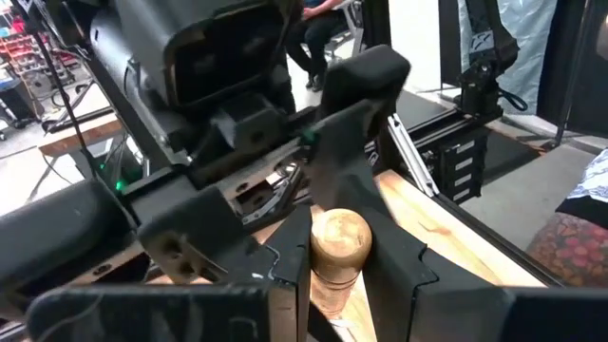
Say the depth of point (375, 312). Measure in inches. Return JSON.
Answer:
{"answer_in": 3.5}
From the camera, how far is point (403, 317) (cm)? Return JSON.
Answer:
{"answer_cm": 6.9}
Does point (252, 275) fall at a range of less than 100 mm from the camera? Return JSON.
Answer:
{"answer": true}
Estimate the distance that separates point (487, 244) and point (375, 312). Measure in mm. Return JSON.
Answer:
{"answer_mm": 410}
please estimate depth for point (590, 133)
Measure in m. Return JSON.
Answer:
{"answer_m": 1.755}
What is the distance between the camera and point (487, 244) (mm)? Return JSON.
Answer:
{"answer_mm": 421}
